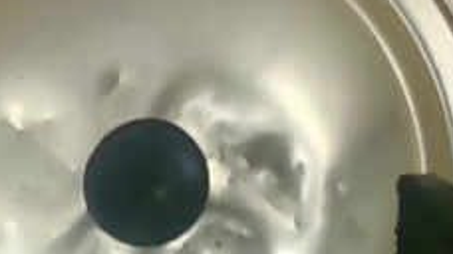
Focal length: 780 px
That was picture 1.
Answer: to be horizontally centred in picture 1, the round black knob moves right.
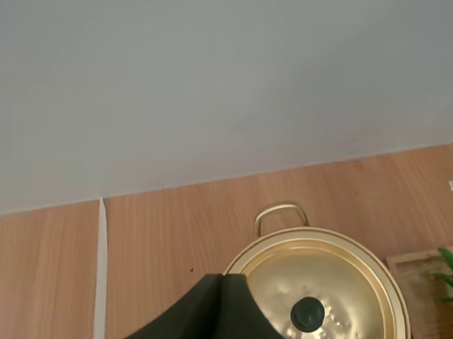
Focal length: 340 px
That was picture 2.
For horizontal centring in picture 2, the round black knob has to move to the left.
